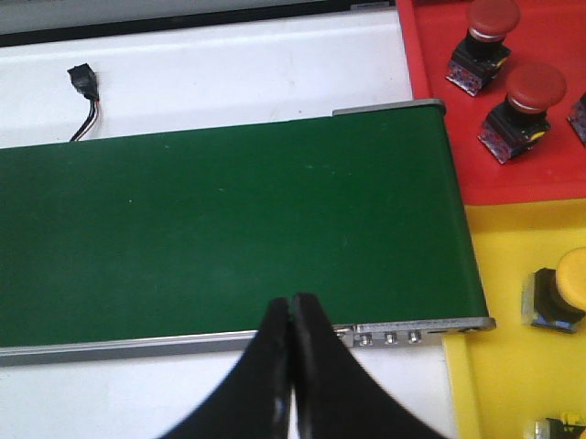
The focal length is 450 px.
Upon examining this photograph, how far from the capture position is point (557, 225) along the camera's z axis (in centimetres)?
34.0

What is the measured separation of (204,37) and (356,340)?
34.6 centimetres

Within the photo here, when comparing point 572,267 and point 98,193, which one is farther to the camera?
point 98,193

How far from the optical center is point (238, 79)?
17.37 inches

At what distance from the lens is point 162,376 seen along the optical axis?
33.2cm

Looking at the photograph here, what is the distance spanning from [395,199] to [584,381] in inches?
6.84

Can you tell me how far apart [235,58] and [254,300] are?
272 mm

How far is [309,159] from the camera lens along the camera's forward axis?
0.315 meters

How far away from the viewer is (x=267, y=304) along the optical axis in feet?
0.906

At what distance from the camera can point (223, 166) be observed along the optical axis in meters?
0.319

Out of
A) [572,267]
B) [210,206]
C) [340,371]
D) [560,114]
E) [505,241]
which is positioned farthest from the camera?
[560,114]

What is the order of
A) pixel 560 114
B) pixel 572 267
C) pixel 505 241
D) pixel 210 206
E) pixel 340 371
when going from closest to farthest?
pixel 340 371
pixel 572 267
pixel 210 206
pixel 505 241
pixel 560 114

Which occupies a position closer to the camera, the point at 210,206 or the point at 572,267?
the point at 572,267

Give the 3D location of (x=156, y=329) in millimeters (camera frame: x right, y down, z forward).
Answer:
(-82, 74, 277)

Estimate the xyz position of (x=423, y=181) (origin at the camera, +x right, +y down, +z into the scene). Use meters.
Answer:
(0.088, -0.018, 0.299)

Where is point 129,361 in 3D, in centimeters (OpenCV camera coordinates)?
(-11.9, 11.4, 33.8)

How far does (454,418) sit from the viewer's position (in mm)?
277

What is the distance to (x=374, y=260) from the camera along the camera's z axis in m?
0.281

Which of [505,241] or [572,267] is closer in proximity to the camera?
[572,267]

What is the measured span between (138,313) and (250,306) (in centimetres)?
7.0

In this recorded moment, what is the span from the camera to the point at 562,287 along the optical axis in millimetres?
256

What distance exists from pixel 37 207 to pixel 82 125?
127mm

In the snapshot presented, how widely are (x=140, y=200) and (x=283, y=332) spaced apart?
0.812 ft
